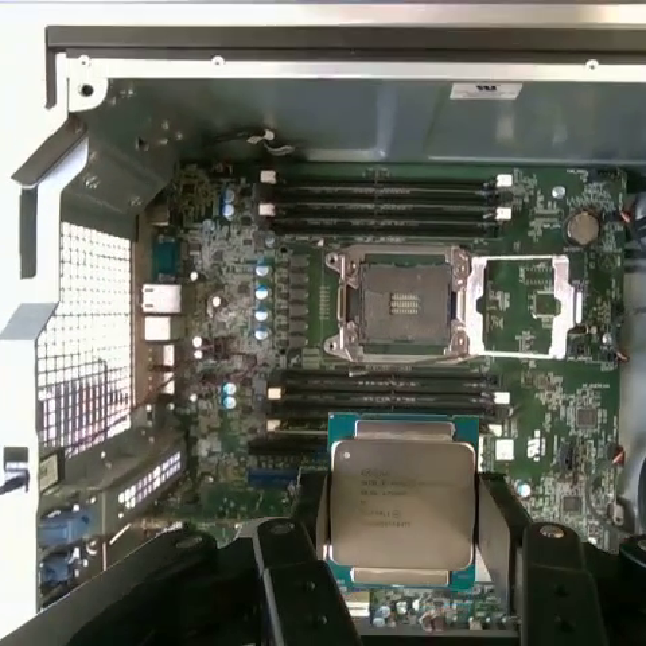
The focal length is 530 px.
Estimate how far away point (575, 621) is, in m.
0.079
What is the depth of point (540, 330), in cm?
35.0
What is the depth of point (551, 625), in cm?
7.8
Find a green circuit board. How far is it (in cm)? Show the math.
Location: (257, 256)
Edges: (182, 349), (617, 357)
Apparent span = sqrt((617 - 182)^2 + (357 - 349)^2) = 435 px
Physical span ≈ 28.4 cm
Depth = focal length * physical span / apparent span = 530 * 28.4 / 435 = 34.6 cm
